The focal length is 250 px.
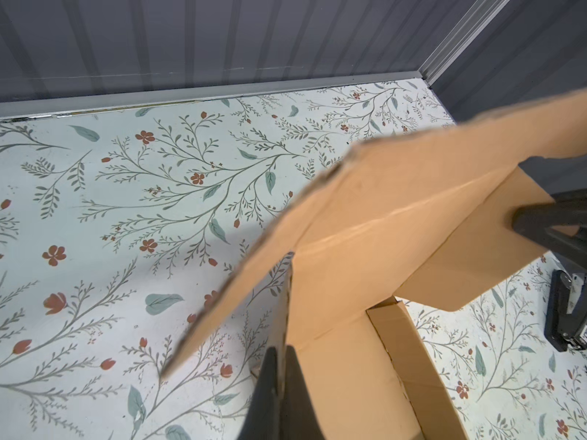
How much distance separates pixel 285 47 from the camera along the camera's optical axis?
38.4 centimetres

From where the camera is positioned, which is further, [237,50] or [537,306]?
[537,306]

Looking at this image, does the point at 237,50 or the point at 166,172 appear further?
the point at 237,50

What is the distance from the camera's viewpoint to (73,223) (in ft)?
0.716

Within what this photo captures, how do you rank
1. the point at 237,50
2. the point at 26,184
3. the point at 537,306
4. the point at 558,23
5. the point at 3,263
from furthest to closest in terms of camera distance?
1. the point at 558,23
2. the point at 537,306
3. the point at 237,50
4. the point at 26,184
5. the point at 3,263

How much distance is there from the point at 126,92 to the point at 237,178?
18.7cm

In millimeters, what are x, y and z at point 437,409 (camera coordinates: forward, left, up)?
(248, -138, -172)

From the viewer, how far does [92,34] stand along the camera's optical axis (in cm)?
24.5

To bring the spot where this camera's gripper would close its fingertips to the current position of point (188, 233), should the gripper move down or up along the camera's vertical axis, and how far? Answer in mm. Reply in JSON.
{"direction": "up", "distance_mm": 37}

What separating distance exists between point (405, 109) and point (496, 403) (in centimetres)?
46.3

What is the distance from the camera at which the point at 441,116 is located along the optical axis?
554 millimetres

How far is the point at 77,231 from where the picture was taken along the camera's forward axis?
217mm

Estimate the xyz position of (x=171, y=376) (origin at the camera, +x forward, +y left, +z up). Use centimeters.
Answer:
(20.5, 10.5, -12.6)

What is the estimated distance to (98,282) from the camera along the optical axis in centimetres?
20.9

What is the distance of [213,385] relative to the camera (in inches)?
8.43

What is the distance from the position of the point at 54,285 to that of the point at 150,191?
0.112m

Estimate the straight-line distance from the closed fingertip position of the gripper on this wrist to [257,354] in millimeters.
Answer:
162

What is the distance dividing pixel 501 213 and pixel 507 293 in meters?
0.353

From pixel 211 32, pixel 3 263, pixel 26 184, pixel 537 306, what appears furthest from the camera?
pixel 537 306

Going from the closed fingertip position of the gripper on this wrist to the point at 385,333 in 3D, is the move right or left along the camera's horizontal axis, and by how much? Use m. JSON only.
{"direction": "right", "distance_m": 0.103}

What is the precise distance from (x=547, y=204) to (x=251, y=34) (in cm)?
36.0

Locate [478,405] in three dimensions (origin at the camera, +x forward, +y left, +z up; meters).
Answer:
(0.311, -0.221, -0.209)

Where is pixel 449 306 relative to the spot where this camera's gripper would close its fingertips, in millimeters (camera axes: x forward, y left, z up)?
(113, -132, -15)

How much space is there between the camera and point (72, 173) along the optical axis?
0.766 feet

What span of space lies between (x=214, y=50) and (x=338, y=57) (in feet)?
0.799

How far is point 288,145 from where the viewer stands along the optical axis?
357 mm

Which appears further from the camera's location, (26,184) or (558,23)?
(558,23)
